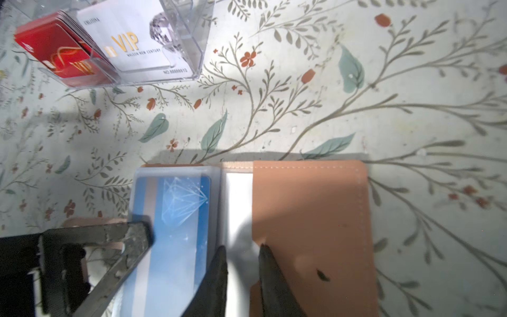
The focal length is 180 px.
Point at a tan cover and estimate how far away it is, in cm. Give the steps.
Pixel: (310, 219)
Edges: (253, 239), (372, 238)
Apparent size = sqrt((372 - 253)^2 + (239 - 238)^2) = 119 px
Physical size ≈ 5.7 cm
Distance from the camera = focal length * physical size / apparent size = 180 * 5.7 / 119 = 8.6 cm
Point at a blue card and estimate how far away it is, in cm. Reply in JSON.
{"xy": [178, 219], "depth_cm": 10.3}
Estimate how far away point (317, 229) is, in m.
0.089
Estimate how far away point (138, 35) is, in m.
0.137
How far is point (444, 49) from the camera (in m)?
0.092
